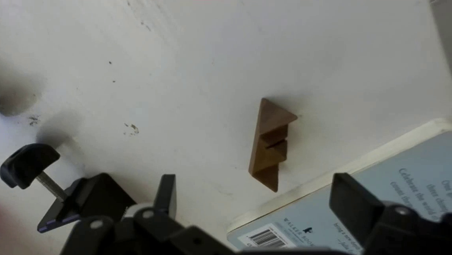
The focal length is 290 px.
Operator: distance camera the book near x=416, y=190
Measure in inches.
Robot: 8.4 in
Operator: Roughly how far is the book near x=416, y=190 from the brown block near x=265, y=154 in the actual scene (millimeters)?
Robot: 124 mm
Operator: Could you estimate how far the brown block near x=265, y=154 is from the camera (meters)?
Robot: 0.187 m
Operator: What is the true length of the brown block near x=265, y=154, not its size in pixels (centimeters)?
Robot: 5.2 cm
